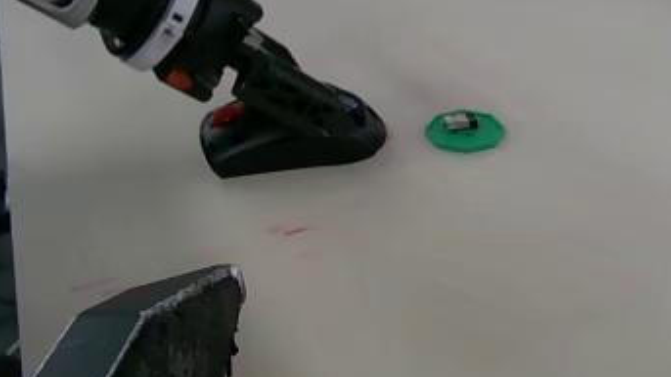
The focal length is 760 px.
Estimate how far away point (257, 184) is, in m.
0.425
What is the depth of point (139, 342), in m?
0.070
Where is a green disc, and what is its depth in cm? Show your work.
Pixel: (452, 129)
Edges: (425, 130), (503, 130)
Size in pixels = 503 − 425 = 78 px
True size ≈ 4.8 cm
Depth = focal length × true size ÷ size in pixels = 760 × 4.8 ÷ 78 = 46.8 cm
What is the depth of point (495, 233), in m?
0.383
